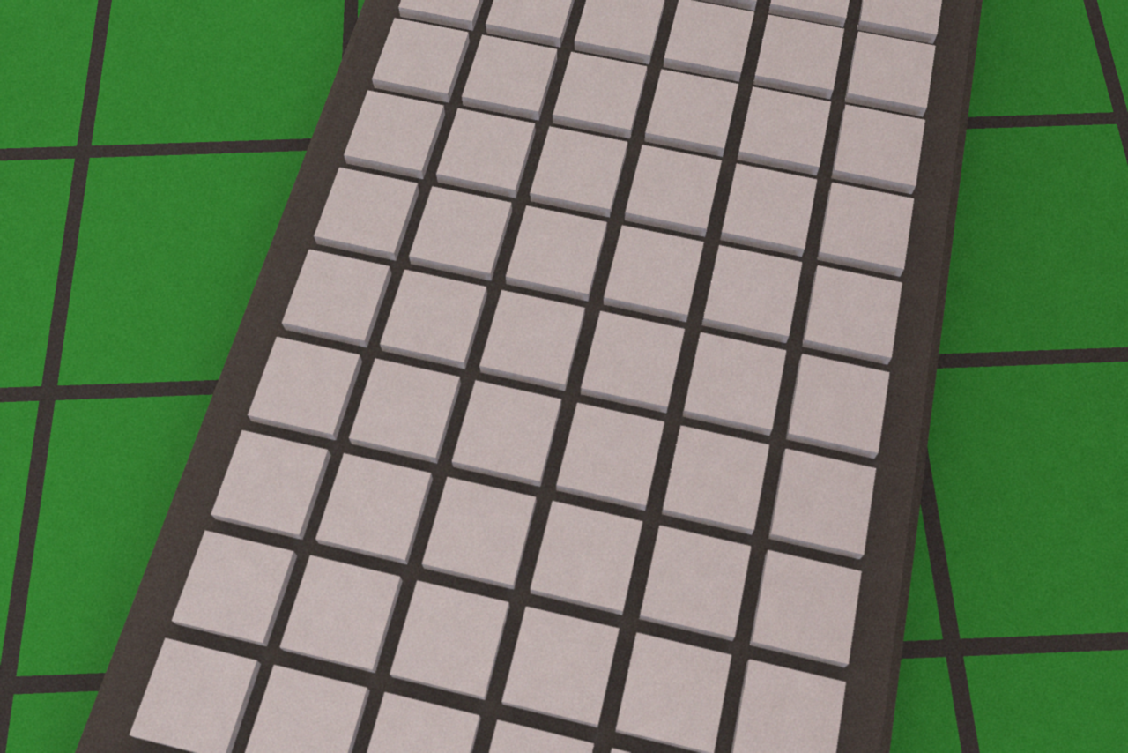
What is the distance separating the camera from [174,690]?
0.644 ft

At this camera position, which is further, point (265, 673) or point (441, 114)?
point (441, 114)

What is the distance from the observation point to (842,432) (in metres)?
0.21

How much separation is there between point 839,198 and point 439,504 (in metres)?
0.10

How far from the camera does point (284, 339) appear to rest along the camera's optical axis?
222 mm

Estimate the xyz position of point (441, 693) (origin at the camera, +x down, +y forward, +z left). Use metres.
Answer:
(0.052, 0.199, 0.020)

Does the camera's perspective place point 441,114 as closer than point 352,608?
No

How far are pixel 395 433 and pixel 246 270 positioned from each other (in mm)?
58

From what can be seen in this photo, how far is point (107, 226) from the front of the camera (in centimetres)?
25.1

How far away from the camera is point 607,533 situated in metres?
0.21

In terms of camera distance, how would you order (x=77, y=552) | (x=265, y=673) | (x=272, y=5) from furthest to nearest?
1. (x=272, y=5)
2. (x=77, y=552)
3. (x=265, y=673)

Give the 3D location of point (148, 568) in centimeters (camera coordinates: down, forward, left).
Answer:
(3.3, 20.9, 7.2)

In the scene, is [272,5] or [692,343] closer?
[692,343]

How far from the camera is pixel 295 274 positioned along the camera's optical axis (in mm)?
231

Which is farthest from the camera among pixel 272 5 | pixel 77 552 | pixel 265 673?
pixel 272 5

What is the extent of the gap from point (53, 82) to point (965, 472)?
210 millimetres

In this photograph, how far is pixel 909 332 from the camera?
0.741 feet

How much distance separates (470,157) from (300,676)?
0.10m

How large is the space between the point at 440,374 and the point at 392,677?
54mm

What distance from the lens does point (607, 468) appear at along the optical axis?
0.21 m

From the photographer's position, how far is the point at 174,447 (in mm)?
231

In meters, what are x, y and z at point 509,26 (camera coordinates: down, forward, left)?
(-0.073, 0.251, 0.011)

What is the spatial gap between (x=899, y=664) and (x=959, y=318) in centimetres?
7.6
